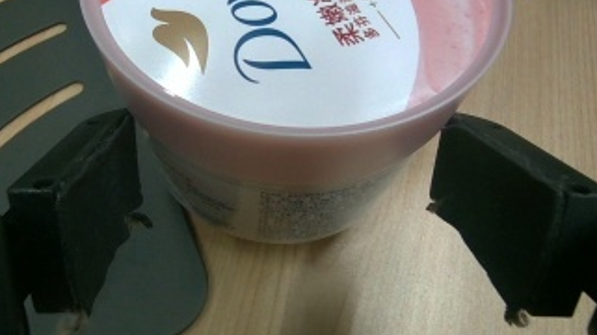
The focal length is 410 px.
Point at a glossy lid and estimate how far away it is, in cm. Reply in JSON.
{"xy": [292, 10], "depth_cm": 7.6}
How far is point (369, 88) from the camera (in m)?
0.067
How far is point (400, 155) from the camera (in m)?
0.077
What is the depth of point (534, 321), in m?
0.126
